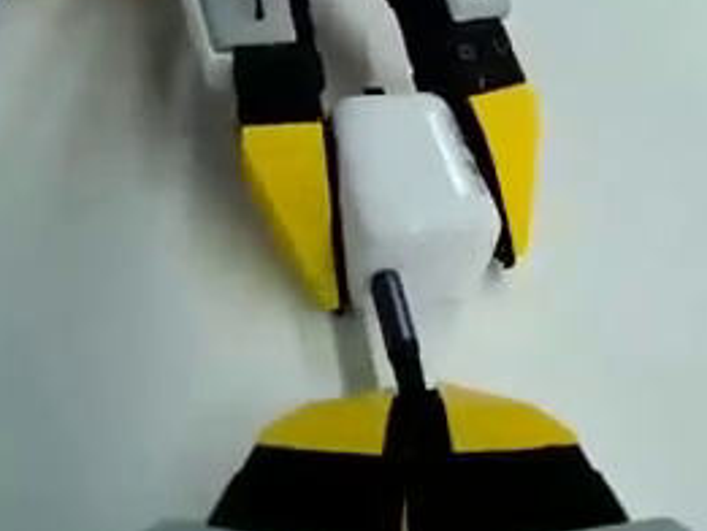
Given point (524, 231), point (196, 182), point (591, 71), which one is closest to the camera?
point (524, 231)

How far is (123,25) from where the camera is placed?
0.219m

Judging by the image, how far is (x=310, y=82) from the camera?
5.35 inches

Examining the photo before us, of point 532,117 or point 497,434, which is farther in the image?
point 532,117

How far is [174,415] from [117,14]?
18.3cm

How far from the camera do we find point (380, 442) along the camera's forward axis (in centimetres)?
9.6

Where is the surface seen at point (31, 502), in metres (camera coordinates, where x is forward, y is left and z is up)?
(0.110, 0.075, -0.059)

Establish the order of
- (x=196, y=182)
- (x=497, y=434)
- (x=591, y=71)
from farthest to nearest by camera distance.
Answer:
(x=591, y=71) > (x=196, y=182) > (x=497, y=434)

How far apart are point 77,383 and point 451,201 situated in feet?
0.337

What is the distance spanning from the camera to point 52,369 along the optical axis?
0.430ft

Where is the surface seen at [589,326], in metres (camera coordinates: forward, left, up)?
(0.157, -0.068, -0.020)

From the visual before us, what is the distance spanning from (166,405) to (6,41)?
18.0cm

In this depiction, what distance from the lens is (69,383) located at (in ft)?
0.426

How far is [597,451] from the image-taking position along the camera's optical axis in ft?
0.440

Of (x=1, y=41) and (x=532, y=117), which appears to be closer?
(x=532, y=117)

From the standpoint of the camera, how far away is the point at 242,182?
17.6 centimetres

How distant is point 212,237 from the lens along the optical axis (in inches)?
6.39

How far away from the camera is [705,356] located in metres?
0.153

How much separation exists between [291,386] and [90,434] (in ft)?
0.168

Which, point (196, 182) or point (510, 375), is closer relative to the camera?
point (510, 375)

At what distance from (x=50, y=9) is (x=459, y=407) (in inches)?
9.61

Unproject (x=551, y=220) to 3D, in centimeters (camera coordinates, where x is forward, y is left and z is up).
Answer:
(18.1, -6.5, 1.3)

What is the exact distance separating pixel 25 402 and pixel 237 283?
0.067m
